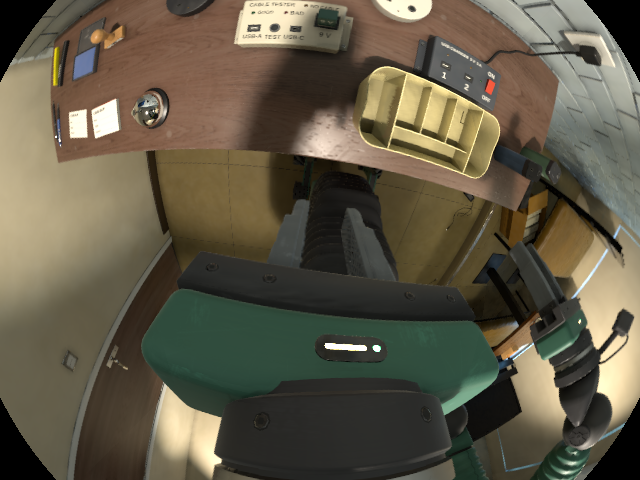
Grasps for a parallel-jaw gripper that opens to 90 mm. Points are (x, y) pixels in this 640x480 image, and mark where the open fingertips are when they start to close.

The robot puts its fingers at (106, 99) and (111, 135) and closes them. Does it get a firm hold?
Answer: Yes

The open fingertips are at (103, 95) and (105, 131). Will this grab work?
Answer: No

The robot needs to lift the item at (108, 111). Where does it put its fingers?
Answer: [[105, 99], [108, 136]]

